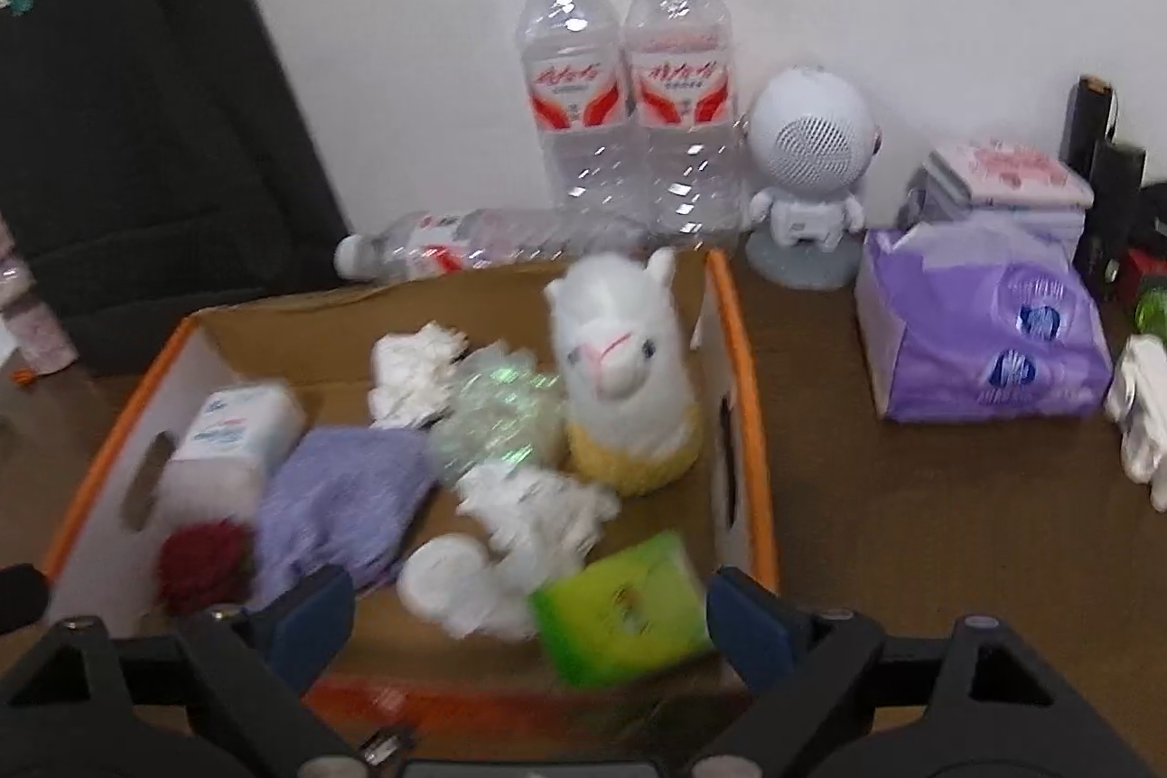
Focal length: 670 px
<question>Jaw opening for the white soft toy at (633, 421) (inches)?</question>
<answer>1.8 inches</answer>
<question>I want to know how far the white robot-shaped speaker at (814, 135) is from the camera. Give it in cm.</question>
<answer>Close to 33.0 centimeters.</answer>
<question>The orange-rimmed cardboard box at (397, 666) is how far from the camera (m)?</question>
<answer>Depth: 0.274 meters.</answer>
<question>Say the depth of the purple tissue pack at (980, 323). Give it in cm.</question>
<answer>Approximately 27.2 centimeters.</answer>
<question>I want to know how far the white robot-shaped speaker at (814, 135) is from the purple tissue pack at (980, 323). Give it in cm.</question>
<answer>About 14.0 centimeters.</answer>
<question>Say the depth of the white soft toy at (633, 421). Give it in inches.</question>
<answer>Maybe 10.2 inches.</answer>
